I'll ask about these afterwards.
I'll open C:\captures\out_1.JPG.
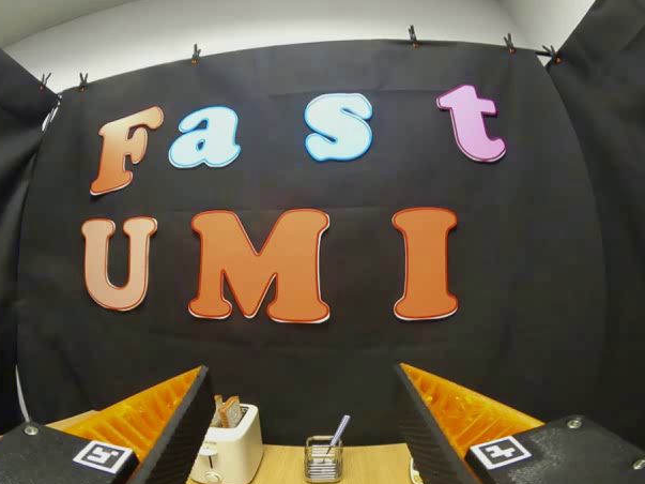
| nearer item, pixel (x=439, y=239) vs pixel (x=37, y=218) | pixel (x=439, y=239) |
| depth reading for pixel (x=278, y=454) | 23.7 inches |
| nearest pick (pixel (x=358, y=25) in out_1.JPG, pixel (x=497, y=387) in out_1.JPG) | pixel (x=497, y=387) in out_1.JPG |
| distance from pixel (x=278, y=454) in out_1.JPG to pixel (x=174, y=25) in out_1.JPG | 93.3 inches |
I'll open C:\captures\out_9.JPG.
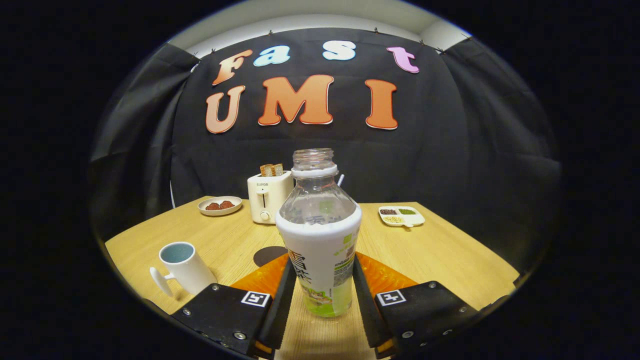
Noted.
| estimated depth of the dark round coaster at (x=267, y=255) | 11.9 inches |
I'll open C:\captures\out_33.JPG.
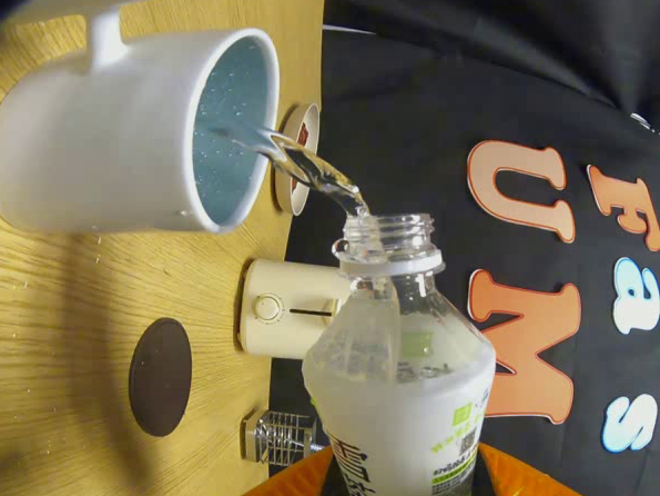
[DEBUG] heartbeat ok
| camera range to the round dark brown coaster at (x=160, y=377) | 8.6 inches |
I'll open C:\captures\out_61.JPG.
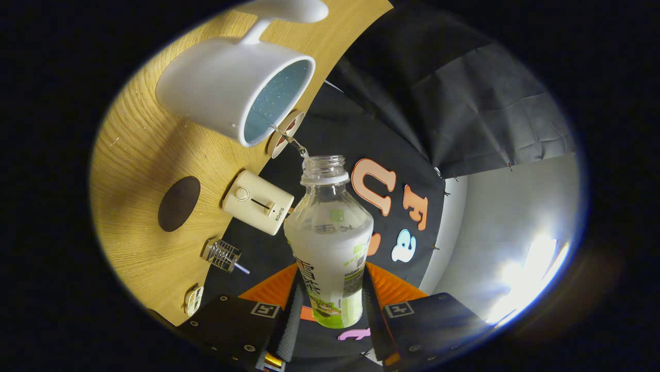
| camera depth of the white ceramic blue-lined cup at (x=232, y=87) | 1.7 inches |
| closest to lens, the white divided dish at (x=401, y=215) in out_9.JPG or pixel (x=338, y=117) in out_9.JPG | the white divided dish at (x=401, y=215) in out_9.JPG |
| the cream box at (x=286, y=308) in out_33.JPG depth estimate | 14.7 inches |
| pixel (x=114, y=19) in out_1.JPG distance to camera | 65.4 inches |
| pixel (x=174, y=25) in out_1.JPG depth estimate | 62.5 inches |
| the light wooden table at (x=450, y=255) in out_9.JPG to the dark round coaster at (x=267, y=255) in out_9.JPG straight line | 16.4 inches |
